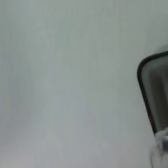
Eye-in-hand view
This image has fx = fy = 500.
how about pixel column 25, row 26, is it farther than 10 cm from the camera yes
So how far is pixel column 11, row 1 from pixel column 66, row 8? approx. 2.8 cm
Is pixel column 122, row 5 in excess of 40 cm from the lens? no
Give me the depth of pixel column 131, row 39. approx. 23.0 cm
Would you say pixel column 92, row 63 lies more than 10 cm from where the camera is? yes
